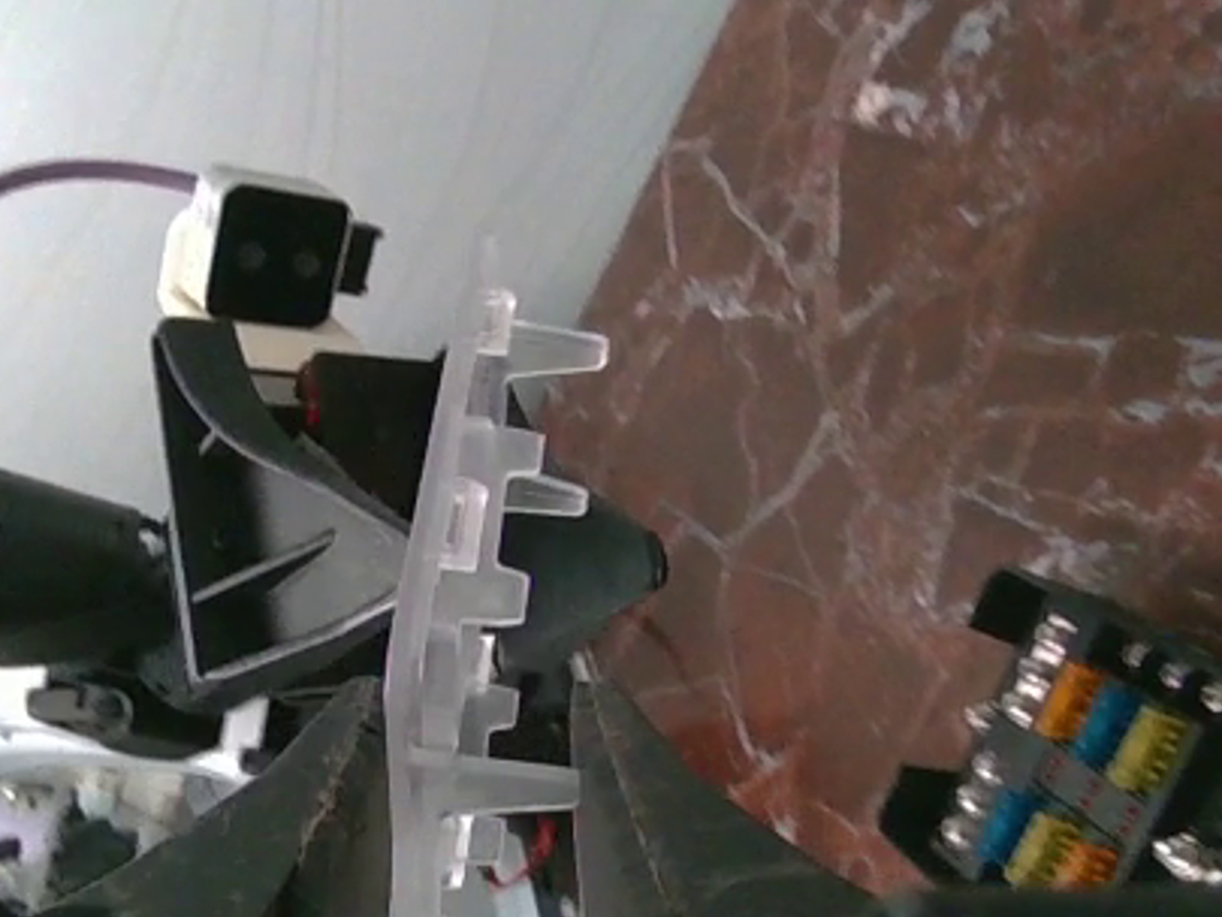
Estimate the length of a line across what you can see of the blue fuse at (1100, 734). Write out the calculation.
Real size ~ 1.9 cm
Opposite edges: (1085, 761), (1125, 690)
Size in the image = sqrt((1125 - 1085)**2 + (761 - 690)**2) = 81 px
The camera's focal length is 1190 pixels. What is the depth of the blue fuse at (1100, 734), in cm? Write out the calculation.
Distance from the camera = focal length * real size / size in the image = 1190 * 1.9 / 81 = 27.9 cm
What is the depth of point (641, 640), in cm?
56.4
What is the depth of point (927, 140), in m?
0.449
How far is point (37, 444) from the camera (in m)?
0.799
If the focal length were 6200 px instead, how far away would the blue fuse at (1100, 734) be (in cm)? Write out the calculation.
Distance from the camera = focal length * real size / size in the image = 6200 * 1.9 / 81 = 145.4 cm
